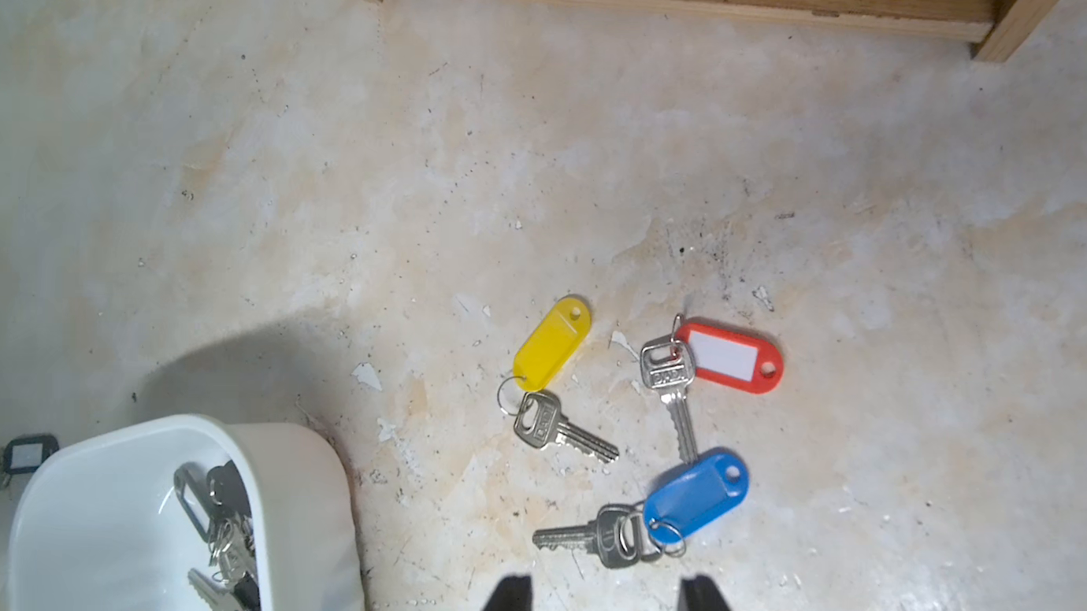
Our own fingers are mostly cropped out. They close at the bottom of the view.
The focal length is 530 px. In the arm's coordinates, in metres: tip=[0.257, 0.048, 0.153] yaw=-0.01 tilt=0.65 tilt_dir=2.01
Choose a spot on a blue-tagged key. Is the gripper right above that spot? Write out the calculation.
Blue-tagged key: pixel (710, 488)
Spot straight below the gripper: (689, 472)
Offset right in the image ≈ 0.009 m
Offset up in the image ≈ -0.006 m
Image right, in the arm's axes = (cos(yaw), sin(yaw)) = (cos(-0.01), sin(-0.01)) = (1.000, -0.010)
Image up, in the arm's axes = (-sin(yaw), cos(yaw)) = (0.010, 1.000)
Move = offset right × image right + offset up × image up = 0.009 × (1.000, -0.010) + (-0.006) × (0.010, 1.000) = (0.009, -0.006) m
Target = tip + move = (0.257, 0.048) + (0.009, -0.006) = (0.266, 0.042) m
Distance to move = √(0.009² + (-0.006)²) = 0.011 m
Lined up (within 0.02 m)? 0.011 < 0.02, so yes
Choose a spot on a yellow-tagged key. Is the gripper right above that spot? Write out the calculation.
Yellow-tagged key: pixel (563, 327)
Spot straight below the gripper: (689, 472)
Offset right in the image ≈ -0.058 m
Offset up in the image ≈ 0.059 m
Image right, in the arm's axes = (cos(yaw), sin(yaw)) = (cos(-0.01), sin(-0.01)) = (1.000, -0.010)
Image up, in the arm's axes = (-sin(yaw), cos(yaw)) = (0.010, 1.000)
Move = offset right × image right + offset up × image up = -0.058 × (1.000, -0.010) + 0.059 × (0.010, 1.000) = (-0.057, 0.060) m
Target = tip + move = (0.257, 0.048) + (-0.057, 0.060) = (0.200, 0.108) m
Distance to move = √((-0.057)² + 0.060²) = 0.083 m
Lined up (within 0.02 m)? 0.083 ≥ 0.02, so no
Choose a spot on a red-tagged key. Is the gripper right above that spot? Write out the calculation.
Red-tagged key: pixel (736, 357)
Spot straight below the gripper: (689, 472)
Offset right in the image ≈ 0.021 m
Offset up in the image ≈ 0.046 m
Image right, in the arm's axes = (cos(yaw), sin(yaw)) = (cos(-0.01), sin(-0.01)) = (1.000, -0.010)
Image up, in the arm's axes = (-sin(yaw), cos(yaw)) = (0.010, 1.000)
Move = offset right × image right + offset up × image up = 0.021 × (1.000, -0.010) + 0.046 × (0.010, 1.000) = (0.021, 0.046) m
Target = tip + move = (0.257, 0.048) + (0.021, 0.046) = (0.278, 0.094) m
Distance to move = √(0.021² + 0.046²) = 0.051 m
Lined up (within 0.02 m)? 0.051 ≥ 0.02, so no
